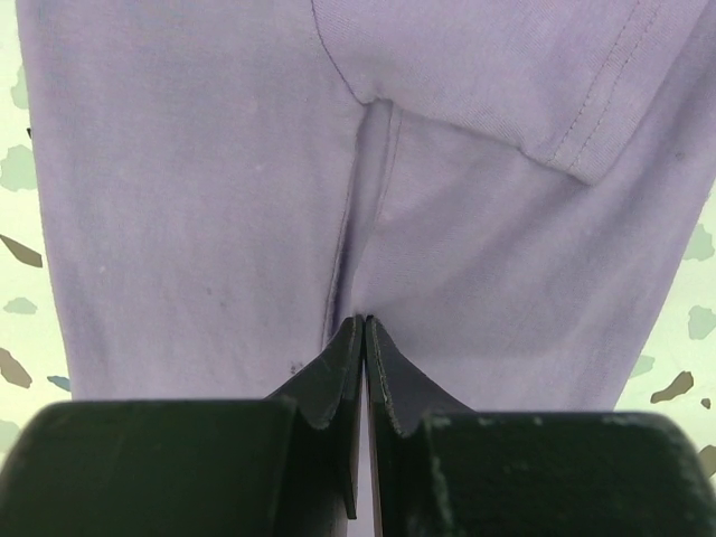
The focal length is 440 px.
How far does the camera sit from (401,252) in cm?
16.1

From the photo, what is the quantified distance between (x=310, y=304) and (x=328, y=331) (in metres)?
0.013

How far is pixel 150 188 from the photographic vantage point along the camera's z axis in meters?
0.158

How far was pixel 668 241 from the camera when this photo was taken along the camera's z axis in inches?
6.16

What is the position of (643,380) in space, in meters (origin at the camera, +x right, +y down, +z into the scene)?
(0.117, 0.045, 0.184)

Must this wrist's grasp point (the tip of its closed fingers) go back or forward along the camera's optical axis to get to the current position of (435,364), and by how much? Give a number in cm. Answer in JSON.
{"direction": "forward", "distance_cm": 3.0}

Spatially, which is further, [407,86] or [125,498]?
[407,86]

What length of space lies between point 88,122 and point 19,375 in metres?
0.121

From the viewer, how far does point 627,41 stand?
0.426ft

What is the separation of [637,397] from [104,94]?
0.778ft

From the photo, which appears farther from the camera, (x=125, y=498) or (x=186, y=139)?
(x=186, y=139)

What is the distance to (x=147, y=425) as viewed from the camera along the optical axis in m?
0.033

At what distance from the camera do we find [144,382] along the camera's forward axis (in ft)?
0.616

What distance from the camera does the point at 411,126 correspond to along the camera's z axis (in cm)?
14.6

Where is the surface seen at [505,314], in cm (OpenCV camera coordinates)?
(5.3, 1.5, 16.8)

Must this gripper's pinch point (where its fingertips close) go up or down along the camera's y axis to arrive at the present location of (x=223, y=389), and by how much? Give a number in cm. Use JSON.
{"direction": "down", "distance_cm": 3.1}

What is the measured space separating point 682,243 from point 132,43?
201 mm

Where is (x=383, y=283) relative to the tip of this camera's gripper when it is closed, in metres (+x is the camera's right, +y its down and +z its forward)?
(0.007, -0.015, 0.017)

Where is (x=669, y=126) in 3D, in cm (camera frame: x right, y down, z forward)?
(9.9, -4.9, 14.2)

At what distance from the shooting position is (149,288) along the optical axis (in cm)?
17.2

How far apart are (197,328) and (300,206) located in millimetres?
68

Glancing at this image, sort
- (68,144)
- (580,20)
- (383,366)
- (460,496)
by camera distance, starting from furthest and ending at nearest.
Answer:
(68,144) > (580,20) > (383,366) > (460,496)

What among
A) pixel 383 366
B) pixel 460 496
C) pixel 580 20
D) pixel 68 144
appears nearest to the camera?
pixel 460 496

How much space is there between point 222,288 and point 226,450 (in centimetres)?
14.8

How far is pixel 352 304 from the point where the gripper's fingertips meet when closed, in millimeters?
22

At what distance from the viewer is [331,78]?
0.458 ft

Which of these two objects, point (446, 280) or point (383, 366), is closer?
point (383, 366)
